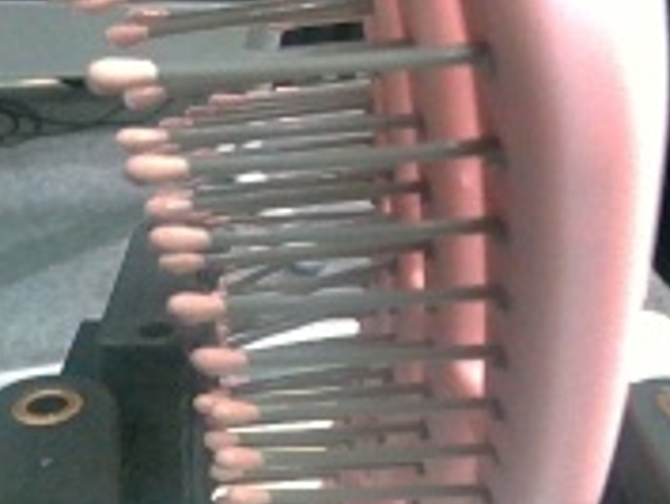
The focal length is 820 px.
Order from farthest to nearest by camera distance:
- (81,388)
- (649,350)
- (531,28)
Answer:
(649,350) > (81,388) > (531,28)

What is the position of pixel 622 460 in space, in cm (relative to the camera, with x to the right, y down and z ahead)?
(2.5, 1.8, 7.5)

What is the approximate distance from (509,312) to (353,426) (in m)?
0.02

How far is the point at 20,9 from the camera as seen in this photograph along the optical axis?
1.43 meters

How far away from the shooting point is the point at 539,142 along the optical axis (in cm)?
5.6

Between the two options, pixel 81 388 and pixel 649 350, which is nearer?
pixel 81 388

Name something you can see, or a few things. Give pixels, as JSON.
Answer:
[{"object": "bristles", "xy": [293, 252]}]

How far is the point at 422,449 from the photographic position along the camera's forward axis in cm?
7.2

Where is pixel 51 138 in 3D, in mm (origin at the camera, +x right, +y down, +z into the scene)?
(-656, -261, 1833)

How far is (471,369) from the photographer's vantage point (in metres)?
0.07

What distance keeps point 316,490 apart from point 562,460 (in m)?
0.02

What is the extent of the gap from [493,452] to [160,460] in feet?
0.11

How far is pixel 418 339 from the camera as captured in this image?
6.9 centimetres

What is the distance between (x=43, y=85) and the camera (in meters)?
2.03

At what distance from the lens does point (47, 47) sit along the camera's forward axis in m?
1.49

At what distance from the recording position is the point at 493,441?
0.07 metres
